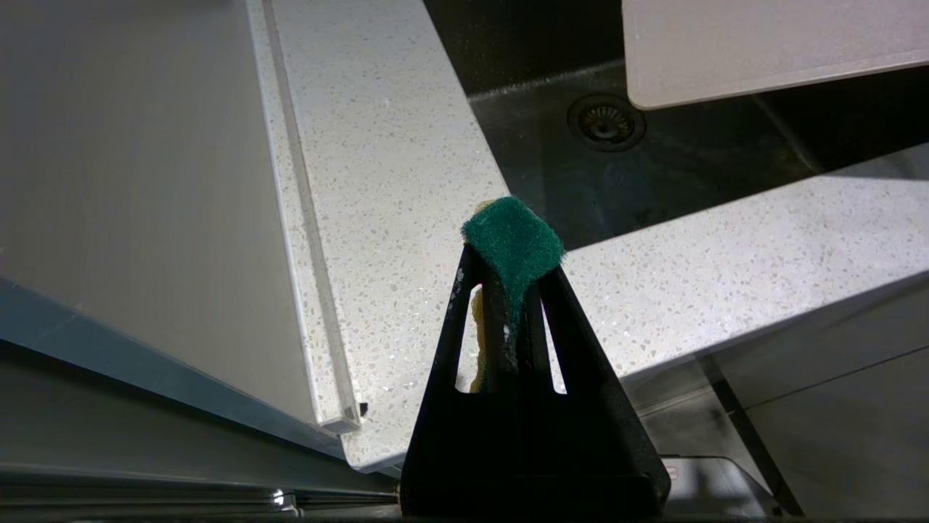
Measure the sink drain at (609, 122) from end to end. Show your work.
Actual size ≈ 11.7 cm
Edge pixels: (567, 122), (644, 122)
Size in the image = 644 − 567 = 77 px
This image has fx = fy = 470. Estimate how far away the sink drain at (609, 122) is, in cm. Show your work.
Distance from the camera = focal length × actual size / size in the image = 470 × 11.7 / 77 = 71.4 cm
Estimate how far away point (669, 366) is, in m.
0.315
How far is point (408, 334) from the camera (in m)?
0.325
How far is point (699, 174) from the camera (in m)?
0.668
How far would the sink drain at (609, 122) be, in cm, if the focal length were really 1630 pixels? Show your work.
Distance from the camera = focal length × actual size / size in the image = 1630 × 11.7 / 77 = 247.7 cm
